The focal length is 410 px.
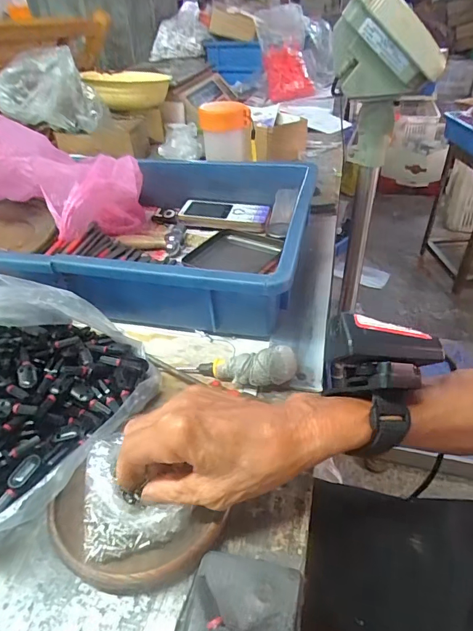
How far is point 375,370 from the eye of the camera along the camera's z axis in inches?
9.55

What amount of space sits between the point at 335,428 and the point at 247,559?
9.1 cm

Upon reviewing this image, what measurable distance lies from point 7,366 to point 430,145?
2.301 meters

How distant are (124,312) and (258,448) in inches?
9.44

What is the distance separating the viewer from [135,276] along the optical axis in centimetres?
36.9

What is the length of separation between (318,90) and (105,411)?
4.170 feet

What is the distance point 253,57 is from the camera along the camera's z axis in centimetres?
133.4

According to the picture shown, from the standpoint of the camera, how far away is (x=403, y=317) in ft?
4.881

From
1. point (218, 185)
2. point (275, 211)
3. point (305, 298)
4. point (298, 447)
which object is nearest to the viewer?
point (298, 447)

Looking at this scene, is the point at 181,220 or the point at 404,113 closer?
the point at 181,220

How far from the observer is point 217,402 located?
0.793 feet

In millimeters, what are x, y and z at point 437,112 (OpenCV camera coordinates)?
(1126, -1135, 2308)

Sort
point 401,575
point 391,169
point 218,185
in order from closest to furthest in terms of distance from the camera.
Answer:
point 401,575
point 218,185
point 391,169

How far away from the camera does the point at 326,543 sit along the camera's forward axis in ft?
1.020

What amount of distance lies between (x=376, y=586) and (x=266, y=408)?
173mm

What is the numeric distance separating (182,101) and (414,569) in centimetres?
101.3

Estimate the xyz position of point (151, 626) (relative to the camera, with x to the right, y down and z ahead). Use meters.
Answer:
(-0.046, 0.166, 0.220)

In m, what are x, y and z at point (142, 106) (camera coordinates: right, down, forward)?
(-0.203, -0.450, 0.913)

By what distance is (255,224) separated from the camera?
54.8cm

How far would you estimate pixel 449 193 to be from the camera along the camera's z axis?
1806 mm

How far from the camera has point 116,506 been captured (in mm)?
238

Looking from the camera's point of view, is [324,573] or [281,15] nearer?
[324,573]
